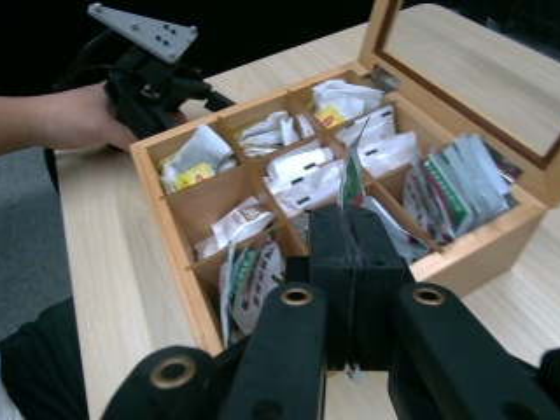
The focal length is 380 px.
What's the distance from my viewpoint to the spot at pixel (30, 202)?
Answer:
137.0 cm
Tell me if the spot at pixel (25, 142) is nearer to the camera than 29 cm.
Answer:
No
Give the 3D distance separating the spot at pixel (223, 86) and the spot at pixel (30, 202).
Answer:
116.4 cm
